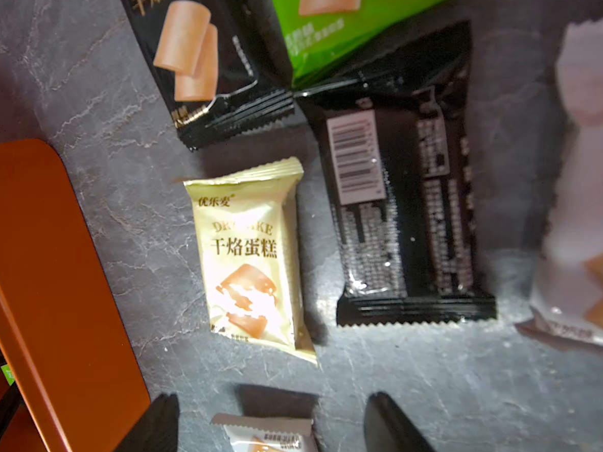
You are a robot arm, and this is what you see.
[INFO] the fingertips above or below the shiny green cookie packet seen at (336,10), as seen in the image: below
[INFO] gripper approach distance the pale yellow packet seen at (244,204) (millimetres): 60
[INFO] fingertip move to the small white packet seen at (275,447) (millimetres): 3 right, 81 down, 43 forward
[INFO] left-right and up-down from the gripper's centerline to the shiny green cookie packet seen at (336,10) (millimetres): 19 right, 94 up
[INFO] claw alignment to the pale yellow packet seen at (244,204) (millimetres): 10 left, 33 up
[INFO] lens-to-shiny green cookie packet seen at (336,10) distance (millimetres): 102
